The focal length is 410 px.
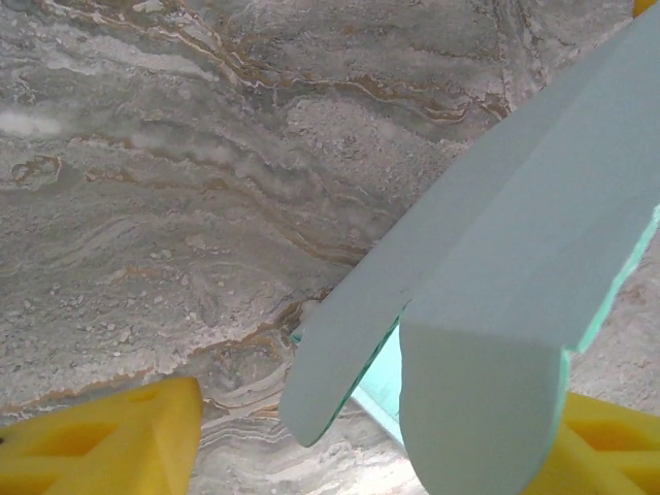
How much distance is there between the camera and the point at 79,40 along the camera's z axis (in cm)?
21.9

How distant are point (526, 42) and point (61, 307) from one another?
359mm

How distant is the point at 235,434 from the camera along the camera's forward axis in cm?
20.2

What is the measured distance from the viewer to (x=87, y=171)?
207 mm

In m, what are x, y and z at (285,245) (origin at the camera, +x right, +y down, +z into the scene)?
(-0.028, -0.001, 0.228)

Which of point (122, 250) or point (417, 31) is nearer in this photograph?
point (122, 250)

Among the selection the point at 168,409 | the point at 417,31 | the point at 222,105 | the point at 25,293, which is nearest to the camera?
the point at 168,409

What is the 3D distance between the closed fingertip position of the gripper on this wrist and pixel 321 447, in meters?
0.138

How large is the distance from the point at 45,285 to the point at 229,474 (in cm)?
12.8

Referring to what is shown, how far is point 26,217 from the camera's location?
195mm

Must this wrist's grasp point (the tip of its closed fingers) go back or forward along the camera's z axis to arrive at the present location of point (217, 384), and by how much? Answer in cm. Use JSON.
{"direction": "forward", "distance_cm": 11.2}

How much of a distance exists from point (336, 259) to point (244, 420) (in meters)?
0.098

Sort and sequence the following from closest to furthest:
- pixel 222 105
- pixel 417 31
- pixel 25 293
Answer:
1. pixel 25 293
2. pixel 222 105
3. pixel 417 31

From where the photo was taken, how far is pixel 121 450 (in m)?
0.062

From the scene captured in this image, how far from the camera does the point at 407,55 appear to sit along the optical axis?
27.8cm

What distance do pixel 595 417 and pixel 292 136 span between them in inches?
8.28

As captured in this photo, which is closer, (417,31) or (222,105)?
(222,105)

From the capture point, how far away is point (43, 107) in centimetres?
20.7

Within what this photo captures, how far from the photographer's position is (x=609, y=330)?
27.9cm

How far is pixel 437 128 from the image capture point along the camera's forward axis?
10.75 inches

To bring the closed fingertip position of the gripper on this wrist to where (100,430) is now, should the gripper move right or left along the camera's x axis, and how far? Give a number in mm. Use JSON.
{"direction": "left", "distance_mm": 43}

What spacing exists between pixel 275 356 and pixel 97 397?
0.281ft

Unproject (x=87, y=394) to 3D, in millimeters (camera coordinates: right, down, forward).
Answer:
(-116, 69, 188)

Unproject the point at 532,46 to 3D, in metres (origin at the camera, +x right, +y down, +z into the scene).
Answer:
(0.155, -0.157, 0.313)

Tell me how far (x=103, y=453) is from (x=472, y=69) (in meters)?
0.312

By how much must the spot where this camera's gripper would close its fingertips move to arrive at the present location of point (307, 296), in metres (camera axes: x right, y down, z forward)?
(-0.016, -0.008, 0.134)

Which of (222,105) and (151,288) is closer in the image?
(151,288)
